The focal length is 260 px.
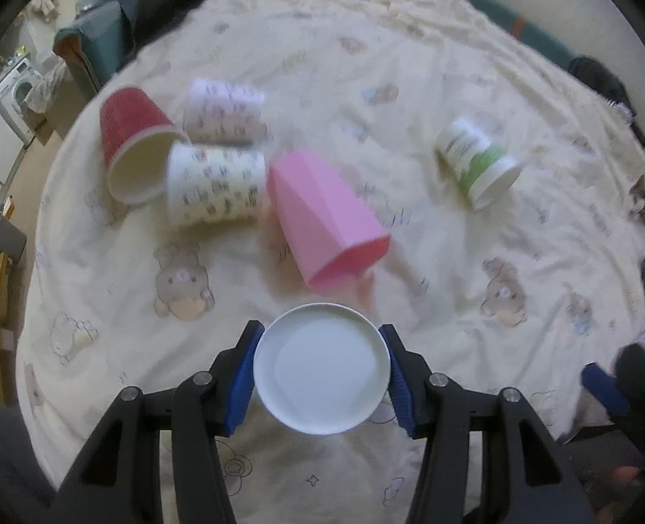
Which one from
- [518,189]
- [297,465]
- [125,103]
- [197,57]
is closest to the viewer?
[297,465]

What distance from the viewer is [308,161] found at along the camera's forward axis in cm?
18.3

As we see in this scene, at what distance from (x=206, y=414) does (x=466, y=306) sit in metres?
0.211

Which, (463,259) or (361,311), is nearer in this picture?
(361,311)

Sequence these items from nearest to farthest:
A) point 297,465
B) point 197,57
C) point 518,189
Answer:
point 297,465 < point 518,189 < point 197,57

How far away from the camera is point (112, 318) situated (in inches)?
6.54

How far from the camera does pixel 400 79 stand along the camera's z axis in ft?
0.973

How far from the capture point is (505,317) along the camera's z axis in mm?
192

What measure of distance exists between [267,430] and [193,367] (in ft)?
0.221

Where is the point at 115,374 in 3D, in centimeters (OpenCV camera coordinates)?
(-16.5, 9.0, 14.4)

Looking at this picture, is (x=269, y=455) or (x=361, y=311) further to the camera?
(x=361, y=311)

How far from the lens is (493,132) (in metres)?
0.276

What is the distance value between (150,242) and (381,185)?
0.716 ft

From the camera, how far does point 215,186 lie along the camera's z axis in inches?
6.48

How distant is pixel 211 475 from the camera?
0.132 feet

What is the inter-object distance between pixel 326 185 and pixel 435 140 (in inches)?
6.88

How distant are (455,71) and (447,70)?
0.108ft

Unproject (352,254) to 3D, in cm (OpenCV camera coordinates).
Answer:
(1.8, -0.5, 15.7)

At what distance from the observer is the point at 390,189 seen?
23.3 cm

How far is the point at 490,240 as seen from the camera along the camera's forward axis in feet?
0.743

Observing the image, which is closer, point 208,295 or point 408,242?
point 208,295

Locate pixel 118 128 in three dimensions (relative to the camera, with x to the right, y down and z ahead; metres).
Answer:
(-0.176, -0.116, 0.151)

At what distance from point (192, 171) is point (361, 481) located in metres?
0.248
